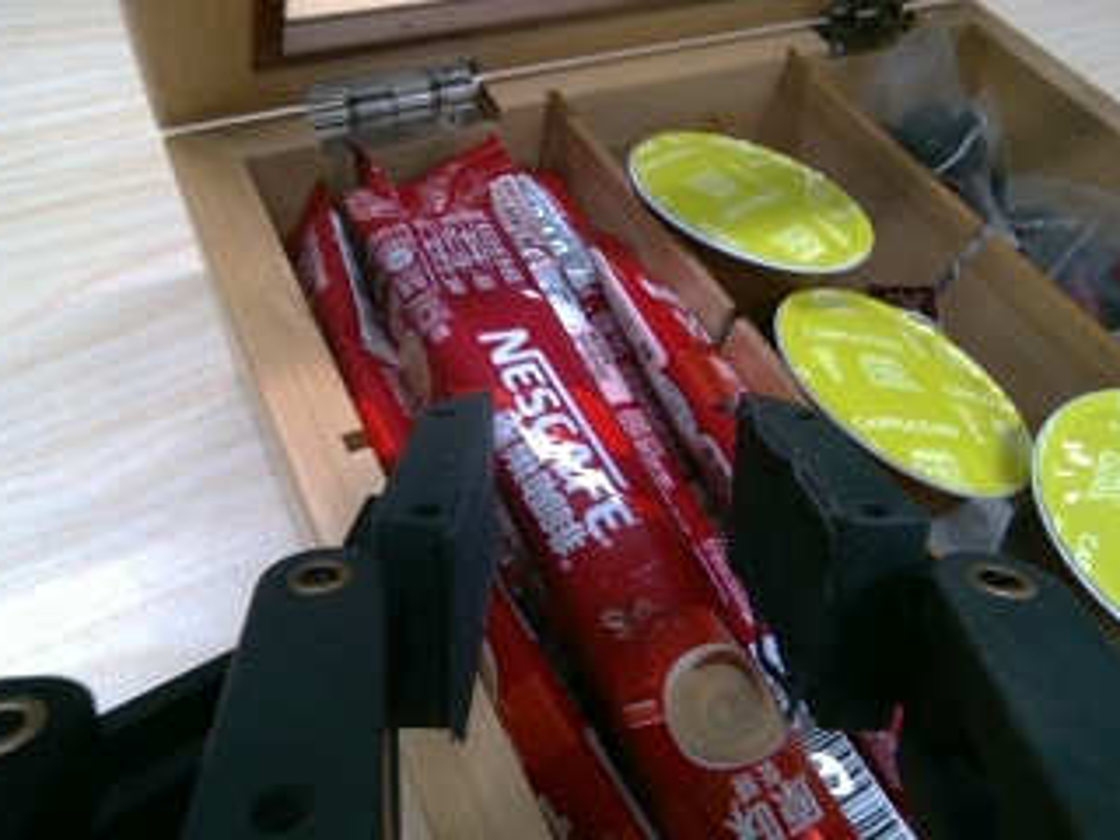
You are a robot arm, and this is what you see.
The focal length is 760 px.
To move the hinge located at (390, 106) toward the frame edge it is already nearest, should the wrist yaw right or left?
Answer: right
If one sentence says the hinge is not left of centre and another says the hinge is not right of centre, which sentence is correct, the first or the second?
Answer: the second
